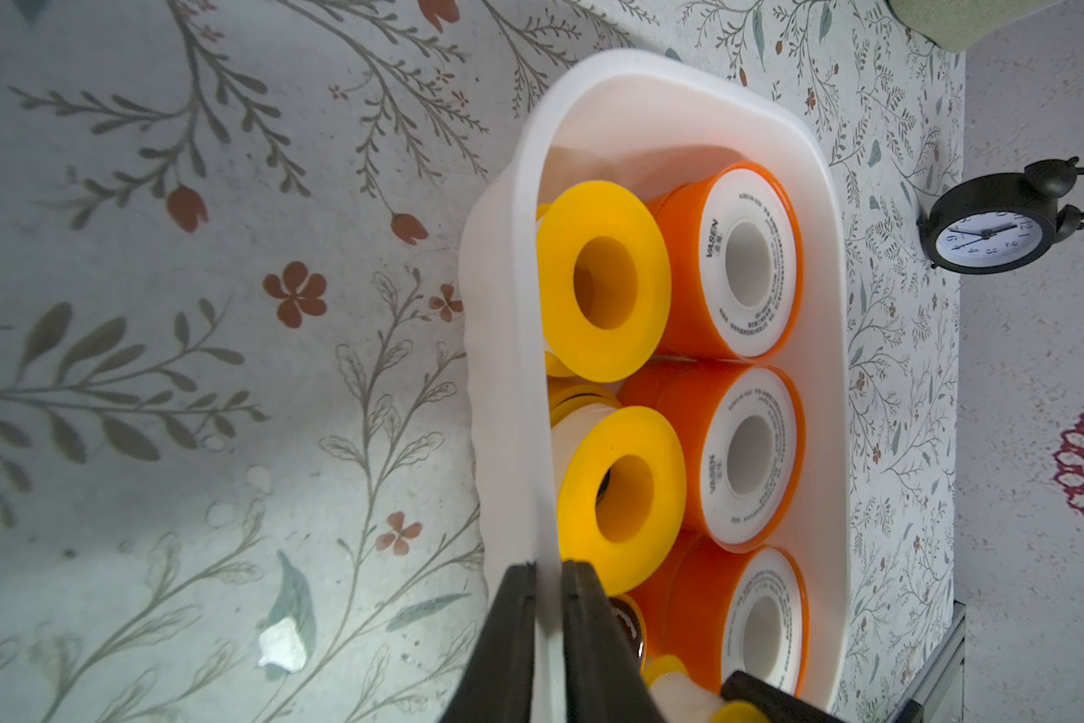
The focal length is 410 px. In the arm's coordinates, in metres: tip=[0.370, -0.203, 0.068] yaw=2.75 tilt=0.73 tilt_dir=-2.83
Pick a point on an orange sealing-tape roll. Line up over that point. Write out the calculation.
Orange sealing-tape roll: pixel (737, 611)
Going straight down, the gripper lands at: (463, 500)
Gap right in the image ≈ 0.088 m
Gap up in the image ≈ -0.044 m
Image right, in the arm's axes = (cos(yaw), sin(yaw)) = (cos(2.75), sin(2.75)) = (-0.924, 0.382)
Image up, in the arm's axes = (-sin(yaw), cos(yaw)) = (-0.382, -0.924)
Move = gap right × image right + gap up × image up = 0.088 × (-0.924, 0.382) + (-0.044) × (-0.382, -0.924) = (-0.065, 0.074) m
Target = tip + move = (0.370, -0.203) + (-0.065, 0.074) = (0.305, -0.129) m
Length of the move = √((-0.065)² + 0.074²) = 0.098 m
Lined up already (within 0.02 m)? 0.098 ≥ 0.02, so no
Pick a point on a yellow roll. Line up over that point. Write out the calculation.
Yellow roll: pixel (598, 238)
Going straight down, the gripper lands at: (463, 500)
Gap right in the image ≈ 0.029 m
Gap up in the image ≈ 0.082 m
Image right, in the arm's axes = (cos(yaw), sin(yaw)) = (cos(2.75), sin(2.75)) = (-0.924, 0.382)
Image up, in the arm's axes = (-sin(yaw), cos(yaw)) = (-0.382, -0.924)
Move = gap right × image right + gap up × image up = 0.029 × (-0.924, 0.382) + 0.082 × (-0.382, -0.924) = (-0.058, -0.065) m
Target = tip + move = (0.370, -0.203) + (-0.058, -0.065) = (0.312, -0.268) m
Length of the move = √((-0.058)² + (-0.065)²) = 0.087 m
Lined up already (within 0.02 m)? 0.087 ≥ 0.02, so no
